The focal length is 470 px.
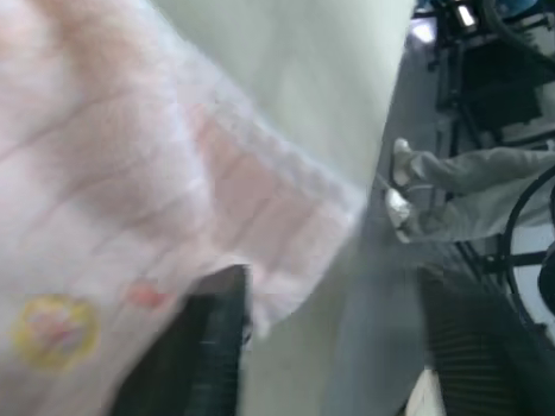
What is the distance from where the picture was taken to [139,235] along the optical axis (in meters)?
0.11

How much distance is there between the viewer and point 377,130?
13.24 inches

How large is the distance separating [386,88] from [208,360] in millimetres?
336

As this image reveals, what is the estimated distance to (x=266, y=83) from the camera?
228 mm

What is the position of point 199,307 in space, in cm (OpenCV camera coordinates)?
(-1.4, 1.7, 8.1)

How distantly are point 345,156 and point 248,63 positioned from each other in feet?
0.31

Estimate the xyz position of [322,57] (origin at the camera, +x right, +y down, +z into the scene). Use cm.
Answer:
(2.7, -9.0, 28.7)

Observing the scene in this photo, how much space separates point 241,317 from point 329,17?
0.27 meters

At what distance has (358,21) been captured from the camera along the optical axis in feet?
1.13

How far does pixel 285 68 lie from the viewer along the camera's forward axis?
249 millimetres

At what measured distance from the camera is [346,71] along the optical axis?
1.027 ft

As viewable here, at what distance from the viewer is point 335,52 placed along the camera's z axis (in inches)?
12.01

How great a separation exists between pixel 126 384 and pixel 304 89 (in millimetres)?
216

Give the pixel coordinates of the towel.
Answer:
[54,128]

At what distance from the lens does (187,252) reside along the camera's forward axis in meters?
0.12
